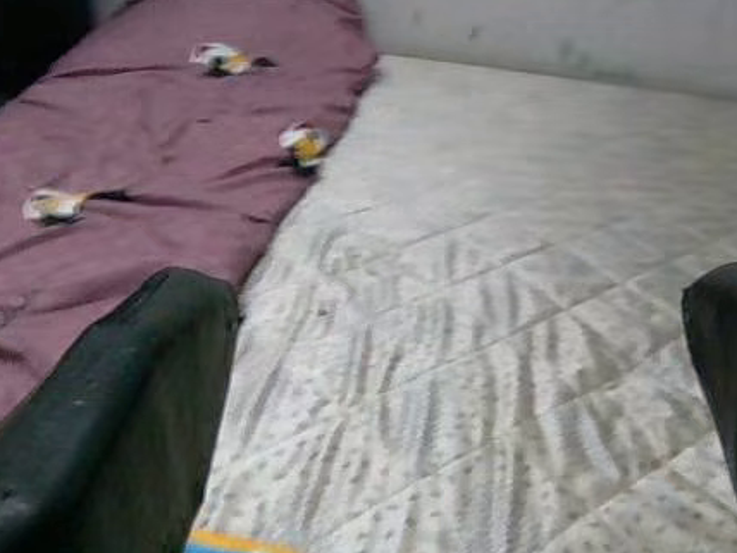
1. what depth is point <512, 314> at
28.7 inches
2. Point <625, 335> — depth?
27.9 inches
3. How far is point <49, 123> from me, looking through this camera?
38.6 inches
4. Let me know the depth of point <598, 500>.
21.4 inches
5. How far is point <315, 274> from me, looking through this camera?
30.2 inches
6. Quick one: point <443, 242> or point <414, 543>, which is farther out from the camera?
point <443, 242>
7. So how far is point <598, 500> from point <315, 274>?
14.5 inches
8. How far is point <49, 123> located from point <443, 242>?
22.3 inches
